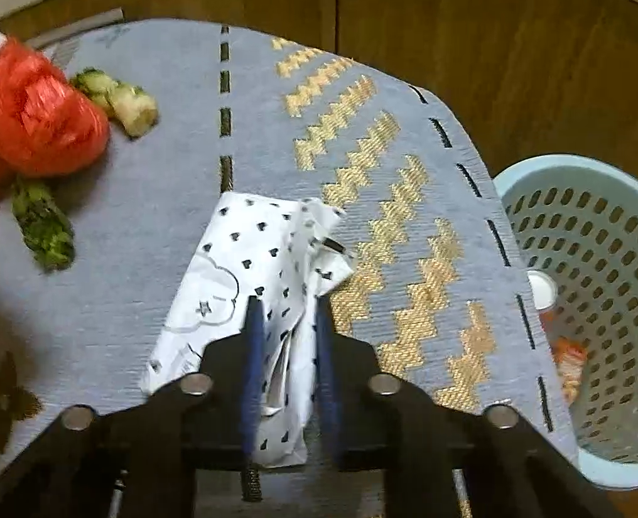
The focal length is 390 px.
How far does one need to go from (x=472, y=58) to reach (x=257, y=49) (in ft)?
1.24

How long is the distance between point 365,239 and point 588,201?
0.28 meters

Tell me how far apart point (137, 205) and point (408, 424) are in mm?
150

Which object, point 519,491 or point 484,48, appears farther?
point 484,48

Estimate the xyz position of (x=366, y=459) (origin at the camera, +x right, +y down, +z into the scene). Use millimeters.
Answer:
(10, 41, 71)

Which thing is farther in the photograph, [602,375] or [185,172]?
[602,375]

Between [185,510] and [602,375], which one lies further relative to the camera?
[602,375]

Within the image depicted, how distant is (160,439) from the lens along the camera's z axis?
0.207 ft

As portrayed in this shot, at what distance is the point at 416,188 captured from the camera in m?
0.17

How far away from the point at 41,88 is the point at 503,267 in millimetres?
217

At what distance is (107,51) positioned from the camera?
252 millimetres

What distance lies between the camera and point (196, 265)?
0.14m

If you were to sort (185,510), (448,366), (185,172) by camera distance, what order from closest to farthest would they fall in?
(185,510), (448,366), (185,172)

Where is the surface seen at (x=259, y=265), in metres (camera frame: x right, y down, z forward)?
(-0.021, 0.003, 0.137)

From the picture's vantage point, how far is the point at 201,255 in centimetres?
13.9

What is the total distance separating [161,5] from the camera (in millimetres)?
303

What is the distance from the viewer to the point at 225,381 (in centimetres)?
8.2

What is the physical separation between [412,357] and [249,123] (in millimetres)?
140

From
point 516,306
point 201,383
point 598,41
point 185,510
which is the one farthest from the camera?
point 598,41

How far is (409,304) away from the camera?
0.14 metres

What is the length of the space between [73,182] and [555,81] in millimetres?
712

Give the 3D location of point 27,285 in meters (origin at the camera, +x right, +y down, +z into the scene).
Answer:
(-0.134, 0.016, 0.142)

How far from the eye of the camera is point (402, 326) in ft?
0.44
